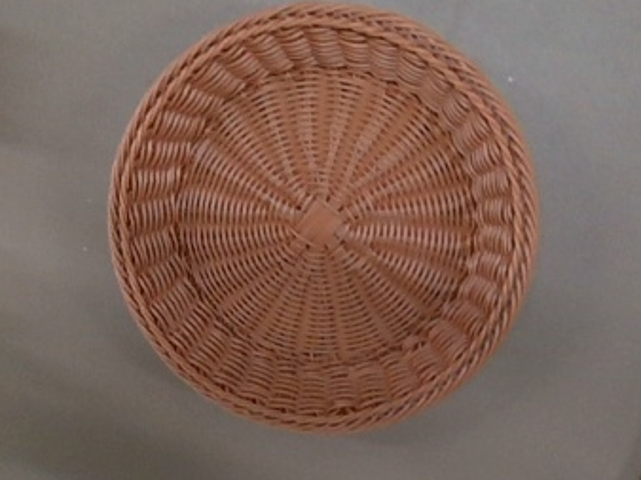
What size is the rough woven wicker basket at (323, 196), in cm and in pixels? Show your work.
Physical size ≈ 28.7 cm
Edges: (323, 4), (323, 429)
Size in the image = 429 − 4 = 425 px
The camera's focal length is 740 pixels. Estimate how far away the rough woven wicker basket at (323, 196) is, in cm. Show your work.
Depth = focal length × physical size / size in the image = 740 × 28.7 / 425 = 50.0 cm
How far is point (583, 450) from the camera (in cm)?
56.9
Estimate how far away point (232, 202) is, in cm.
54.6
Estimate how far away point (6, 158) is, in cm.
57.4
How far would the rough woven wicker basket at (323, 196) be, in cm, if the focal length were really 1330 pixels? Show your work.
Depth = focal length × physical size / size in the image = 1330 × 28.7 / 425 = 89.8 cm
